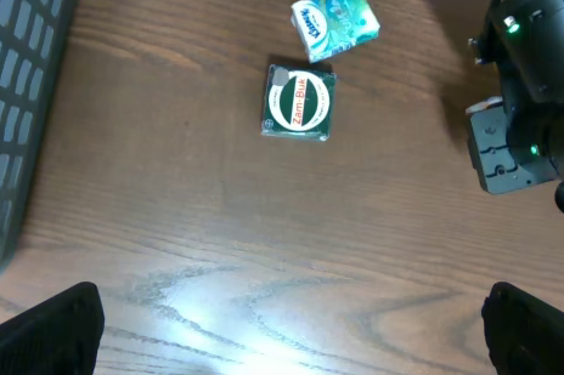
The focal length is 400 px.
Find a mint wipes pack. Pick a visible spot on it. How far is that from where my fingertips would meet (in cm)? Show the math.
Where the fingertips would meet: pixel (286, 306), depth ≈ 9.5 cm
Mint wipes pack: pixel (333, 20), depth ≈ 35.7 cm
Forward = object depth - fingertip depth = 35.7 - 9.5 = 26.2 cm
Right of the fingertips ≈ 4.0 cm
Down from the fingertips ≈ -16.7 cm
Straight-line distance = √(forward² + right² + down²) = √(26.2² + 4.0² + (-16.7)²) = 31.3 cm
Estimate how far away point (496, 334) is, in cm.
9.0
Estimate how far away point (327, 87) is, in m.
0.36
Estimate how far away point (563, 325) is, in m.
0.07
